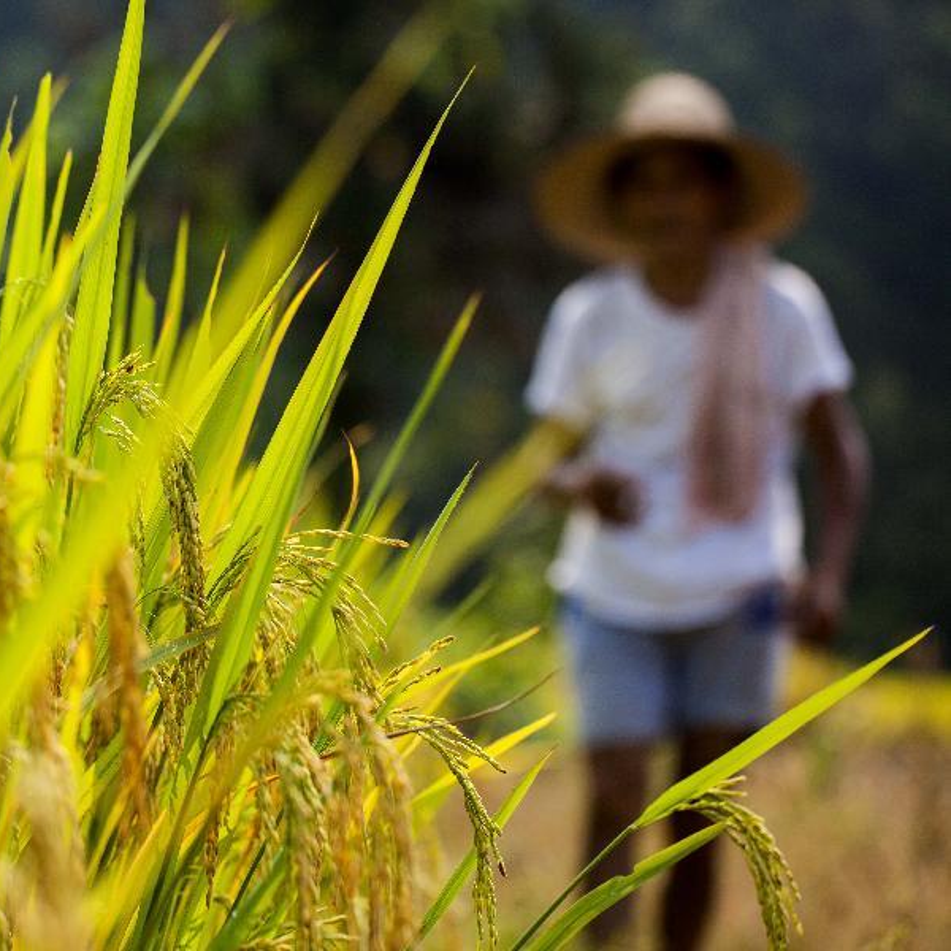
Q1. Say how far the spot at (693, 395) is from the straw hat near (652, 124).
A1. 45.8 cm.

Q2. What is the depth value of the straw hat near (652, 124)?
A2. 346.7 cm.

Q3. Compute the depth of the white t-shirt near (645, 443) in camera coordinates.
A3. 333.1 cm.

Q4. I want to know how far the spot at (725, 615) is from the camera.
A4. 323.2 cm.

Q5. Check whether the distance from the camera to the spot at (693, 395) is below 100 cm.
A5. No.

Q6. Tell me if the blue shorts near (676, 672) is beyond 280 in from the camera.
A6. No.

